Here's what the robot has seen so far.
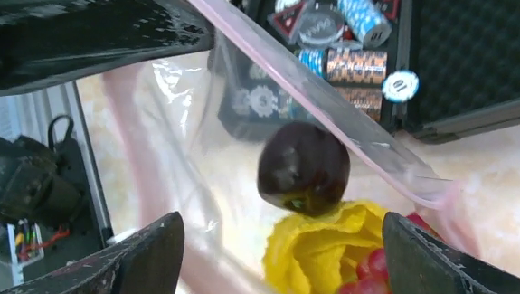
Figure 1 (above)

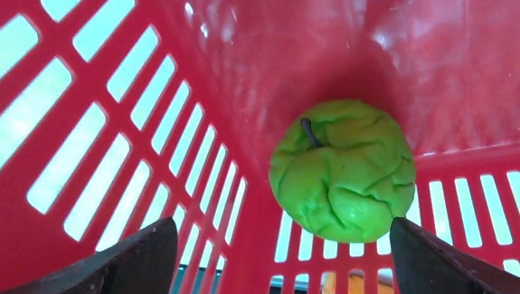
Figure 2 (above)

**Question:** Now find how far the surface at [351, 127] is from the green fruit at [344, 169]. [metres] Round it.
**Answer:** 0.02 metres

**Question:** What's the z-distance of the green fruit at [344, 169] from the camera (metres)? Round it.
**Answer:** 0.16 metres

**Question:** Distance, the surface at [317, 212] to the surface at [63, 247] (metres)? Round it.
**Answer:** 0.10 metres

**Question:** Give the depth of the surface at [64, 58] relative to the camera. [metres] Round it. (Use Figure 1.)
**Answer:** 0.15 metres

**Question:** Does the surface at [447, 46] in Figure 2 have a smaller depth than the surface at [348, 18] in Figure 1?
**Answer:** yes

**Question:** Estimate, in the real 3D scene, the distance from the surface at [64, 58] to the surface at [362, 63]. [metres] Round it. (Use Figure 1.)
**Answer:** 0.36 metres

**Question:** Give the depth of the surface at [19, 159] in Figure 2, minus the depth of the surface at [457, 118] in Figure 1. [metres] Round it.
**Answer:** -0.25 metres

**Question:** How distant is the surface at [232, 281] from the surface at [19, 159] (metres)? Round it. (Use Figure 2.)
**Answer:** 0.13 metres

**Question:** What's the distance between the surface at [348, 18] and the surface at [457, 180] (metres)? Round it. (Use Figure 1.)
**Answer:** 0.23 metres

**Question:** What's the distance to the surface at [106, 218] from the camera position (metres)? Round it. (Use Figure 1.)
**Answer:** 0.51 metres

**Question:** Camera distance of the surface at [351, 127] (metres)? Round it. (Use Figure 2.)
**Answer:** 0.17 metres

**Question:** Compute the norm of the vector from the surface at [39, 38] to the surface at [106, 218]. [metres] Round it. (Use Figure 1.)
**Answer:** 0.41 metres

